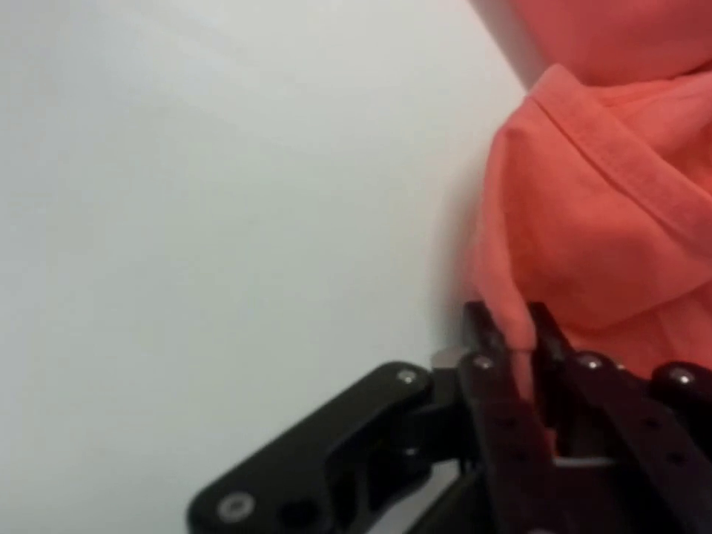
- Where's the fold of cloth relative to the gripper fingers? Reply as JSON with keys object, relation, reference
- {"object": "fold of cloth", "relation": "between", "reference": "gripper fingers"}
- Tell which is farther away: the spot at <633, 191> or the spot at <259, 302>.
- the spot at <259, 302>
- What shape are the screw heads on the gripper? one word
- Round
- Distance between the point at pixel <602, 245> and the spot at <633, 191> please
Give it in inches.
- approx. 0.6 inches
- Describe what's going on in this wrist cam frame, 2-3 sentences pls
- A black gripper at the bottom of the frame has a fold of coral-red fabric pinched between its fingers. The rest of the fabric bunches up along the right side, with a stitched hem visible. The left side is a plain, pale surface with nothing on it.
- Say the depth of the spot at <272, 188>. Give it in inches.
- approx. 6.5 inches
